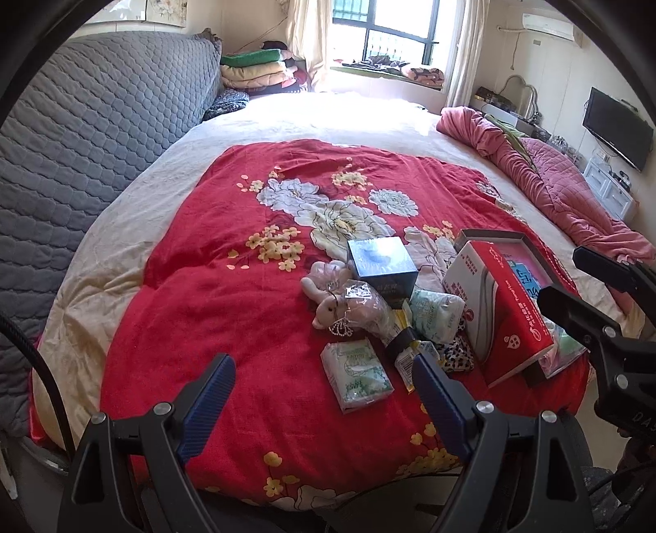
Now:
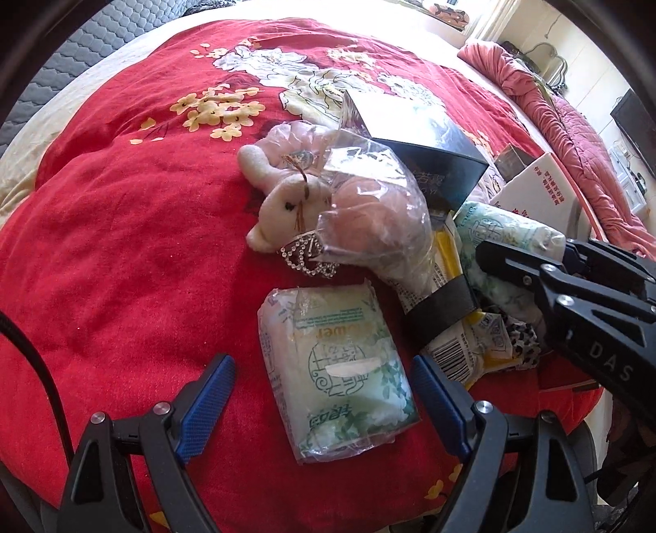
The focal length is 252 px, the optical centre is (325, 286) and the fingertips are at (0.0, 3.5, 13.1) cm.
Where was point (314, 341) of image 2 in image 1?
[345, 359]
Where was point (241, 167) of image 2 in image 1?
[302, 289]
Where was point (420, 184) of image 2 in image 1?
[383, 291]
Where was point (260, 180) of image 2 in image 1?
[313, 296]
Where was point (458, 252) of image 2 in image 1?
[407, 317]
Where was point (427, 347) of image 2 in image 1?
[396, 360]
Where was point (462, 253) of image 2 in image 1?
[411, 317]
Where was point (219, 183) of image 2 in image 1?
[293, 297]
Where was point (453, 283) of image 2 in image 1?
[404, 331]
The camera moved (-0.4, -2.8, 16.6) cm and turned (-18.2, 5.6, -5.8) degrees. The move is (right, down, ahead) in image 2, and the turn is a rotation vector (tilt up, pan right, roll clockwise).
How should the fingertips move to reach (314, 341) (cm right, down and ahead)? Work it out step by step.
Same point in image 1: (345, 359)
Lens distortion: too large to triangulate
Depth ≈ 9.7 cm
Right of the camera = (x − centre x) × depth / focal length = (314 − 325) × 9.7 / 252 = -0.4 cm
Down from the camera = (y − centre y) × depth / focal length = (341 − 286) × 9.7 / 252 = 2.1 cm
Offset = (right, down, depth) − fingertips = (-0.4, 2.1, 9.7) − (0.0, 3.5, 13.1) = (-0.4, -1.4, -3.4) cm
Between the fingers? no
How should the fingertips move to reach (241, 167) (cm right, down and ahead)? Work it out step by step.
Same point in image 1: (302, 289)
Lens distortion: too large to triangulate
Depth ≈ 13.0 cm
Right of the camera ≈ -4.9 cm
Down from the camera ≈ -7.0 cm
Offset = (right, down, depth) − fingertips = (-4.9, -7.0, 13.0) − (0.0, 3.5, 13.1) = (-4.9, -10.5, -0.1) cm
Between the fingers? no
